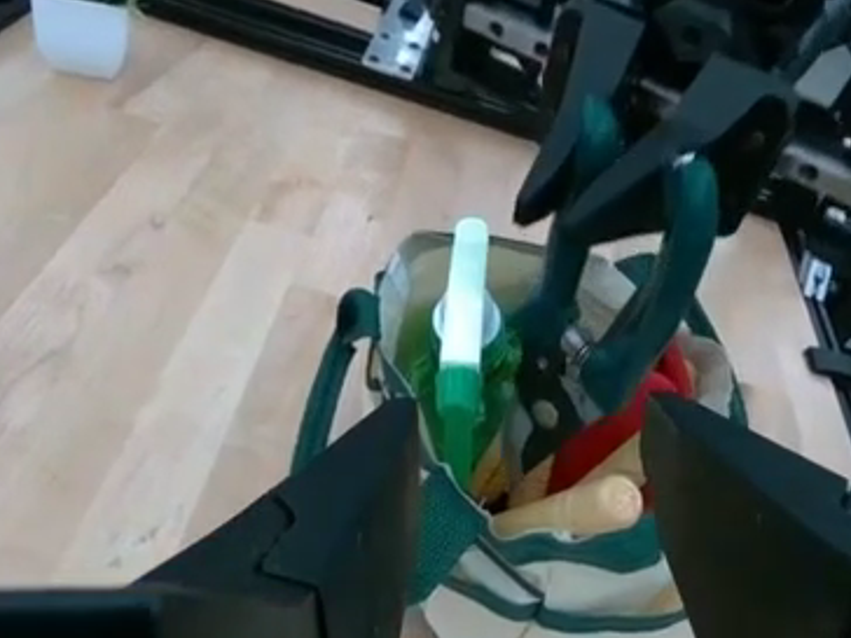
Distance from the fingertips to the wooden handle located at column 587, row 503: 152 mm.
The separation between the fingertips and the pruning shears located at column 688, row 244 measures 116 mm.
